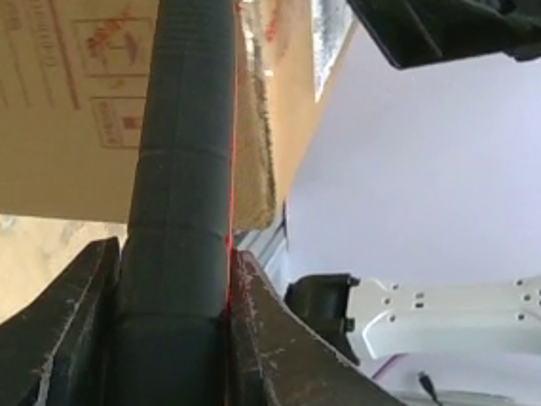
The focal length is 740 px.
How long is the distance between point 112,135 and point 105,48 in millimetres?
36

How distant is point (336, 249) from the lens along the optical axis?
3.459 feet

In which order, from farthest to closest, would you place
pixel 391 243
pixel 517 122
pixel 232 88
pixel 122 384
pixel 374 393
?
1. pixel 391 243
2. pixel 517 122
3. pixel 232 88
4. pixel 122 384
5. pixel 374 393

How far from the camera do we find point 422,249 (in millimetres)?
1020

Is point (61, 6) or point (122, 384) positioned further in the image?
point (61, 6)

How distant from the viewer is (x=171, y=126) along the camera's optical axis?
122mm

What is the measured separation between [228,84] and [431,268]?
0.928m

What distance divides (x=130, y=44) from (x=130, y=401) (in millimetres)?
175

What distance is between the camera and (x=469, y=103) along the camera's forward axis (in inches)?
37.04

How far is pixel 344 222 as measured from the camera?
3.401 feet

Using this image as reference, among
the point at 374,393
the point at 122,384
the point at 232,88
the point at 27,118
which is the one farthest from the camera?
the point at 27,118

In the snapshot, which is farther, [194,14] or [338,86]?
[338,86]

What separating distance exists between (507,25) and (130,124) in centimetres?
17.0

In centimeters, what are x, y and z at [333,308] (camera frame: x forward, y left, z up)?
(72.2, -5.8, -9.8)

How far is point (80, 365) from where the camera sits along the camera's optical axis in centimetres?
9.5

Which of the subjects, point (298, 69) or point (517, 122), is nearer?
point (298, 69)

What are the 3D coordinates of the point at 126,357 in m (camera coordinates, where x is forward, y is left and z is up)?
(0.105, 0.020, -0.021)

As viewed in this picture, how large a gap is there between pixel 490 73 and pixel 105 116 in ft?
2.430

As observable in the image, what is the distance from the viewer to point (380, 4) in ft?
1.078

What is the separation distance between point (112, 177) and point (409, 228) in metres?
0.769

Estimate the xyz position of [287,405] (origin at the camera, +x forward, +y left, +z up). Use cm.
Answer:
(7.3, -0.1, -1.9)

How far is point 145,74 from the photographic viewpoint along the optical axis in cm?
25.8

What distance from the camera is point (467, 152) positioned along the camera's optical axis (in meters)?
0.962
